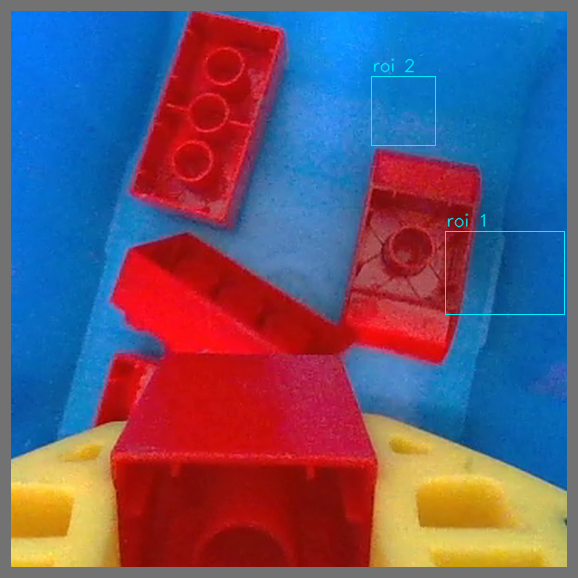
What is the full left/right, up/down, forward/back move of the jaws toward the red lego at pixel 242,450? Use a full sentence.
Relative to the gripper's fingertips, the red lego at pixel 242,450 is positioned 0.0 cm to the left, 2.2 cm up and 2.1 cm back.
